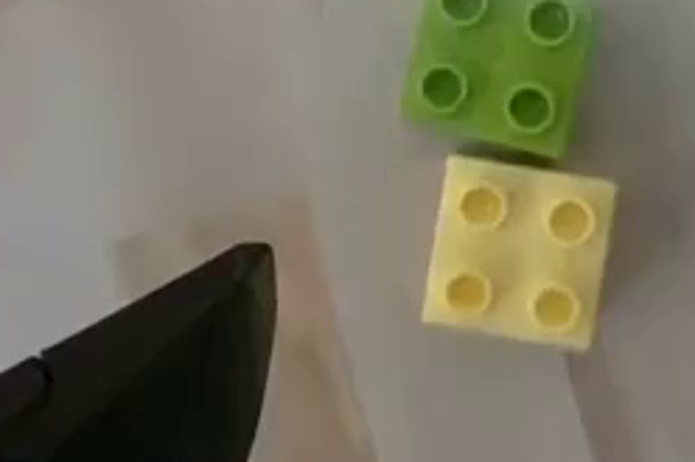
Query: Sorting the yellow block at pixel (522, 236) and the green block at pixel (503, 40) by pixel row counted from the top, smallest first, which ends up first in the list: the green block at pixel (503, 40) or the yellow block at pixel (522, 236)?
Result: the green block
Query: Sliding the green block at pixel (503, 40) straight sideways out of the frame, which way is the longer trip, left or right?
Result: left
Query: Would a gripper nudging the yellow block at pixel (522, 236) straight to the image's closest side edge push it right or left?
Result: right
